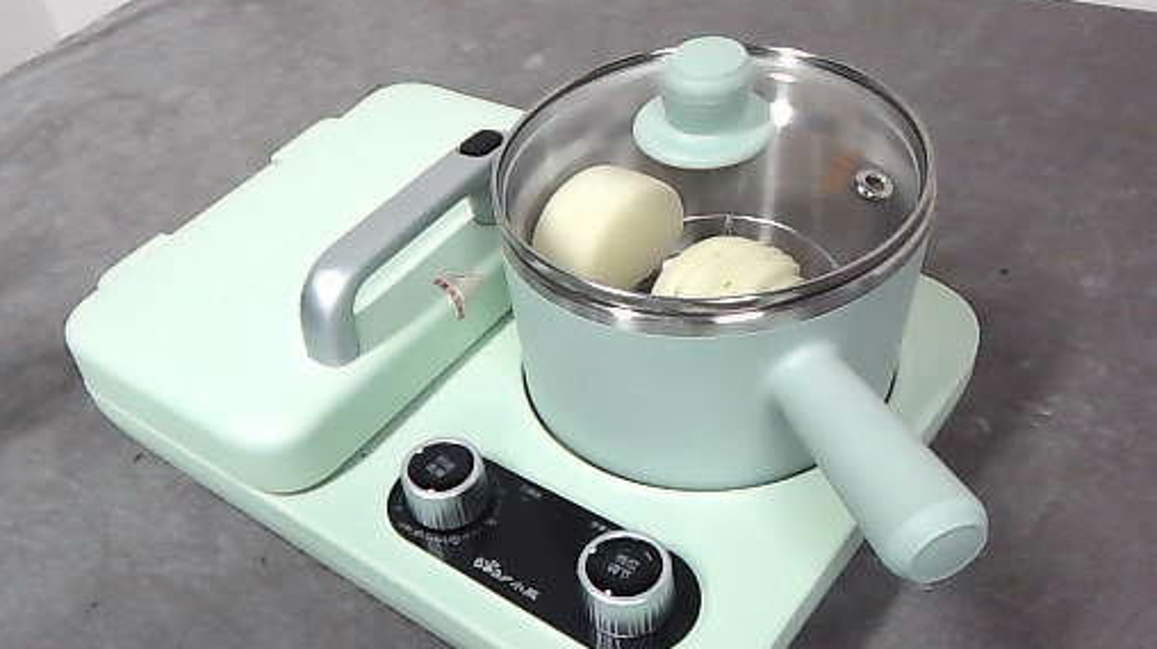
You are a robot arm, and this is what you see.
> Suppose a sheet of paper hides the photo's left half. Would most of the lid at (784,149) be hidden?
no
> For someone standing in front of the camera and facing it, is the lid to their left or right?
left
